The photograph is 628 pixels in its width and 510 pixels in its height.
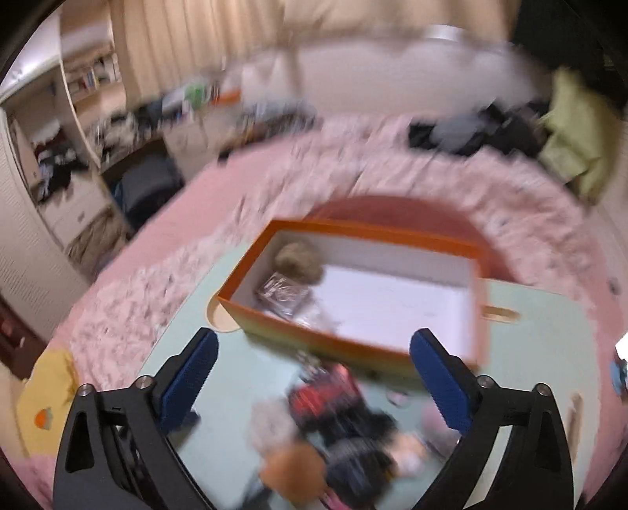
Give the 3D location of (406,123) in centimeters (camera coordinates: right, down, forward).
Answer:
(40.4, -62.3, 86.5)

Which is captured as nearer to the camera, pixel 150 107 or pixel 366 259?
pixel 366 259

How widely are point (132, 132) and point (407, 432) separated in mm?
2363

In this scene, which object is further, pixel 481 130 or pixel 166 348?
pixel 481 130

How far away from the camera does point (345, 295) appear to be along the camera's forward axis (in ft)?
0.900

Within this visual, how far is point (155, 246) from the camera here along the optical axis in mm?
713

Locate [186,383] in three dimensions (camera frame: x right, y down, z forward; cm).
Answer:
(-4.4, 4.0, 7.0)

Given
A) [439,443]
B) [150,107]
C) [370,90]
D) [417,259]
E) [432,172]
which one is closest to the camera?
[439,443]

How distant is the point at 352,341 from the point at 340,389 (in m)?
0.046

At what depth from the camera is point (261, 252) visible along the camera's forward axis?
0.906ft

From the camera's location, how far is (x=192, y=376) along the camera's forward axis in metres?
0.074

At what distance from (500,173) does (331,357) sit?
605 millimetres

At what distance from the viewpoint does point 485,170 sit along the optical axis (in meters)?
0.477

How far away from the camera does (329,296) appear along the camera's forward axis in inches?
10.88

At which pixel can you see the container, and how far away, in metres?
[353,345], 0.173 metres

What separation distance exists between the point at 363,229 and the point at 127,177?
198.3 centimetres

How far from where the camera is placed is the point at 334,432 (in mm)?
152

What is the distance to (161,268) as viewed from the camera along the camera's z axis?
580 millimetres
